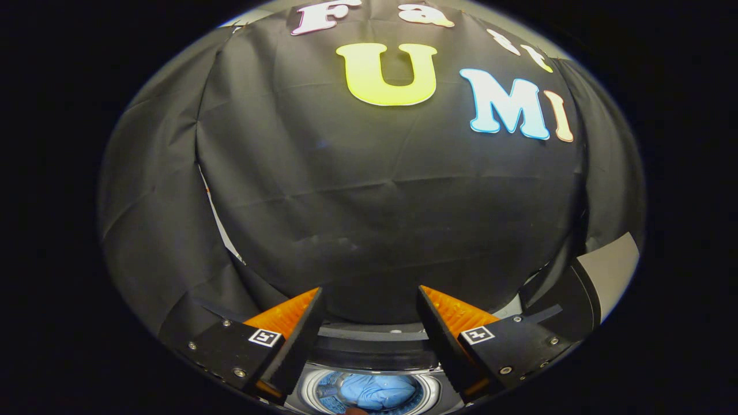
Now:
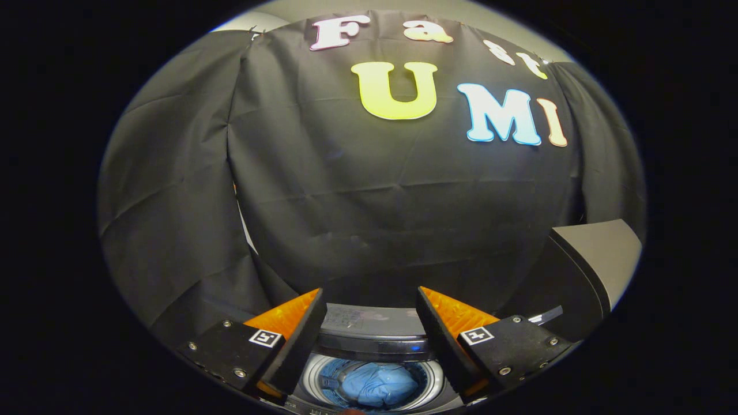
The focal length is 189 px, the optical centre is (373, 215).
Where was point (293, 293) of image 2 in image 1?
[284, 298]
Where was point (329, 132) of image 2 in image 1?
[309, 122]
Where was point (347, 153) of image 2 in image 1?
[331, 145]
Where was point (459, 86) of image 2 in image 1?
[462, 71]
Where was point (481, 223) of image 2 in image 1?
[481, 222]
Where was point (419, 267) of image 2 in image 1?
[414, 268]
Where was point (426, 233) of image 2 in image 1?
[422, 234]
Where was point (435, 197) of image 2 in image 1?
[432, 194]
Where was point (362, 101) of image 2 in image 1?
[349, 85]
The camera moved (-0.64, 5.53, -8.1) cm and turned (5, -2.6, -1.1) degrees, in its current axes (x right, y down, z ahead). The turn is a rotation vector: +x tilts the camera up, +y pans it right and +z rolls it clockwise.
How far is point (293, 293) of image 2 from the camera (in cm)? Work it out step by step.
In image 1: (284, 298)
Lens distortion: too large to triangulate
Depth ≈ 74.7 cm
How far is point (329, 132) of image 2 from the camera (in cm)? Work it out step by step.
In image 1: (309, 122)
Lens distortion: too large to triangulate
Depth ≈ 57.8 cm
